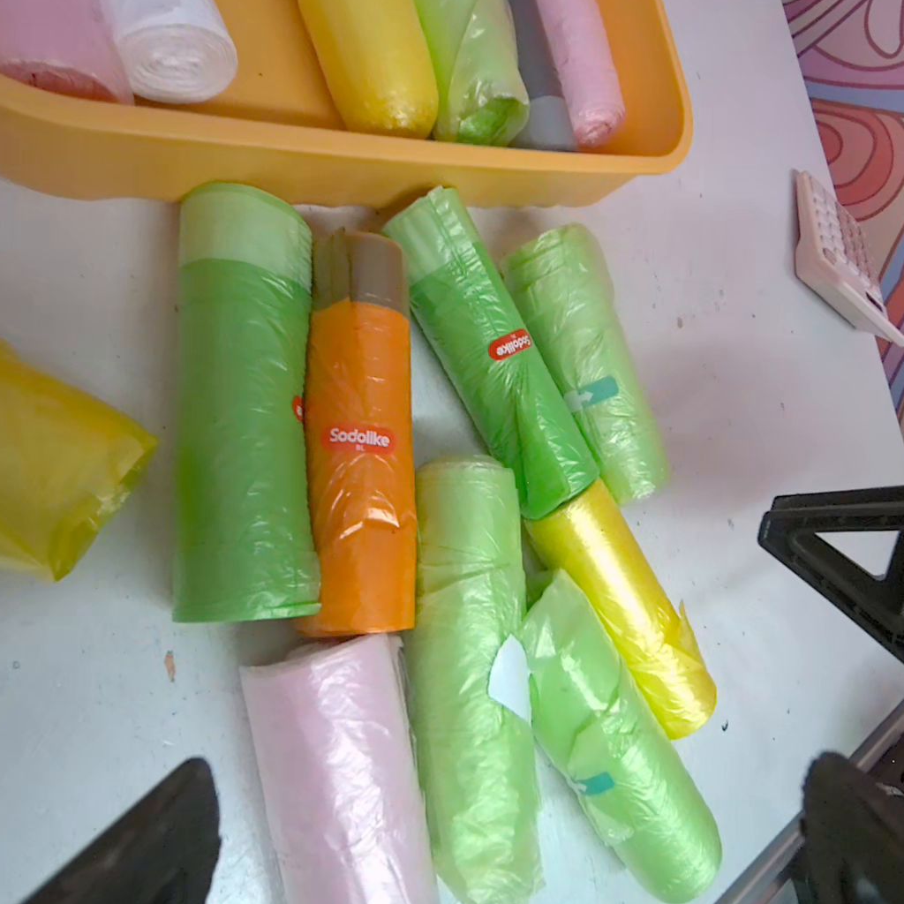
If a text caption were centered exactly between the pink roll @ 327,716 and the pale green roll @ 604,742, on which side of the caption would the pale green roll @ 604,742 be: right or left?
Right

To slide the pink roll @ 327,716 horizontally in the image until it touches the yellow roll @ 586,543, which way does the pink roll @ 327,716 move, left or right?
Right

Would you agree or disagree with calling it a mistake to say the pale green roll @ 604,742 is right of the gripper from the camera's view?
Disagree

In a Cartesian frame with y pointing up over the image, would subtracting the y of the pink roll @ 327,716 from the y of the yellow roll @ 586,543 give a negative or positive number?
Positive

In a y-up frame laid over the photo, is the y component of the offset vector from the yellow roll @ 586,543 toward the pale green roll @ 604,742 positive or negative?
Negative

